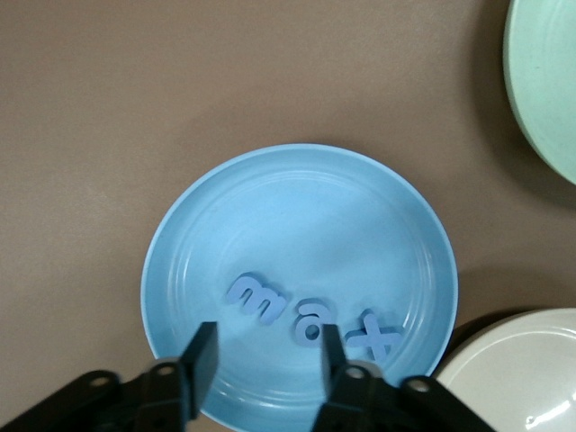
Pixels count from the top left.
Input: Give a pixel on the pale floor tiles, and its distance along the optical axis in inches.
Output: I don't see any pale floor tiles in this image.
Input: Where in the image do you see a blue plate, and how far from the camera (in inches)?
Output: [297, 199], 8.8 inches
